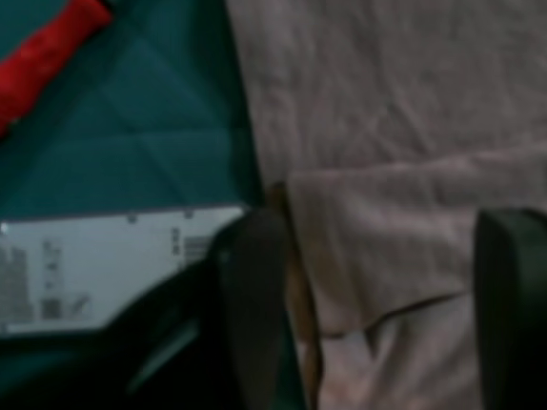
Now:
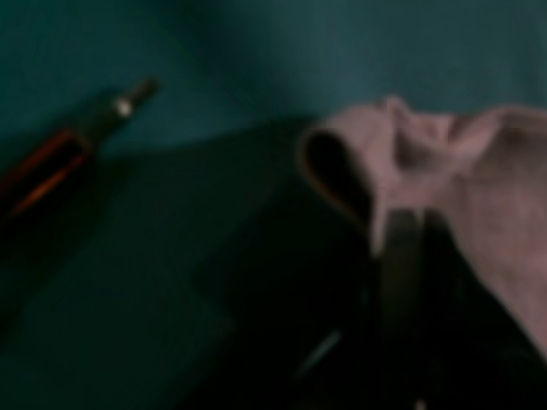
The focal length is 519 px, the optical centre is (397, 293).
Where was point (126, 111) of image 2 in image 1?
out of view
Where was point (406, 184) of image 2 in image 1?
out of view
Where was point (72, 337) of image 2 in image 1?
[171, 29]
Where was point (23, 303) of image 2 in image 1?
[151, 14]
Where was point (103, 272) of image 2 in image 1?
out of view
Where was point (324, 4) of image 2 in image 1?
out of view
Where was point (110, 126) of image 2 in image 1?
out of view
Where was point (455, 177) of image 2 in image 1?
out of view
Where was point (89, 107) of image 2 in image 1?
out of view
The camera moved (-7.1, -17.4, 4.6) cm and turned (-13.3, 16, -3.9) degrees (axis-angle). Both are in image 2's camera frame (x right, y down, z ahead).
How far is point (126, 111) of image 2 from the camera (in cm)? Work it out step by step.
In image 1: out of view, so can't triangulate
Depth ≈ 10.0 cm
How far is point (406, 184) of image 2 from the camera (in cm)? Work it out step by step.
In image 1: out of view, so can't triangulate
Depth ≈ 11.3 cm
